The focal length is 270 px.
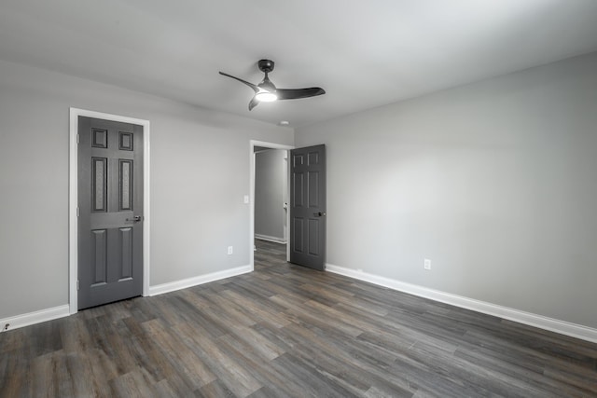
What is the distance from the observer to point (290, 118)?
4.46 meters

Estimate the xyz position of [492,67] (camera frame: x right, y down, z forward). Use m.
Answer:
(1.91, -1.30, 2.66)

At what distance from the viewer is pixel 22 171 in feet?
8.70

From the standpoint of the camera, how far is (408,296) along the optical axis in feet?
11.3

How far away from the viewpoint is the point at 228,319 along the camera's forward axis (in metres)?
2.81

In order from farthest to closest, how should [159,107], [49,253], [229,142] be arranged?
[229,142] > [159,107] > [49,253]

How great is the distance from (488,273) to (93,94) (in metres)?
4.78

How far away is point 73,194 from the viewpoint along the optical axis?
291 centimetres

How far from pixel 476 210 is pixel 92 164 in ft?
14.2

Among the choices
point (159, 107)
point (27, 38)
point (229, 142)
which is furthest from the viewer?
point (229, 142)

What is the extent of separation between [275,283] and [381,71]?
3.03m

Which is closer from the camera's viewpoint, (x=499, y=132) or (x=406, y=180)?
(x=499, y=132)

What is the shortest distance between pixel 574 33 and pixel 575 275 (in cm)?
207

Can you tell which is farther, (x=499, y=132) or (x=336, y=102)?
(x=336, y=102)

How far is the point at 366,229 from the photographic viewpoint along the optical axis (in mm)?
4059

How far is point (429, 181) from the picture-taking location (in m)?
3.38

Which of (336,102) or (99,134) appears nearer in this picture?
(99,134)

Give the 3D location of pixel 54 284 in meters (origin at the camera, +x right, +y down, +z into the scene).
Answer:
(-2.54, 0.89, 2.81)

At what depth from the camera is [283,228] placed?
6.93m

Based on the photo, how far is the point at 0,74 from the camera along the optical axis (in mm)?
2539

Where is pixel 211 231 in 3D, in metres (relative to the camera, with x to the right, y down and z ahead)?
(-1.30, 0.49, 4.03)

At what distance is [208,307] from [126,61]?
2.67 meters

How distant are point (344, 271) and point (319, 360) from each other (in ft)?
7.44
